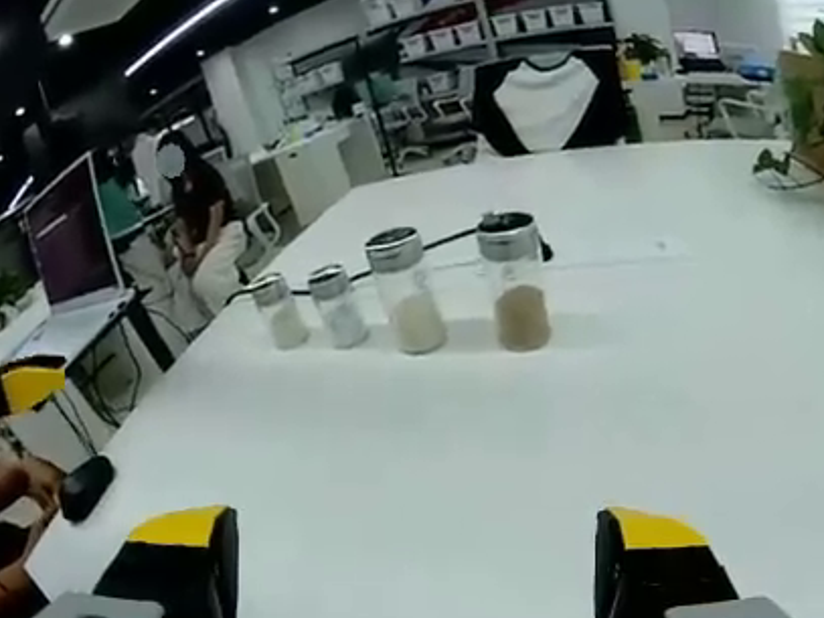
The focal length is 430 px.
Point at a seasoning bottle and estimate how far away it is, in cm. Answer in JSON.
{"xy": [395, 254], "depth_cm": 38.9}
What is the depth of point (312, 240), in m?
0.89
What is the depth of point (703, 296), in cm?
38.2
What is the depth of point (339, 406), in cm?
41.0
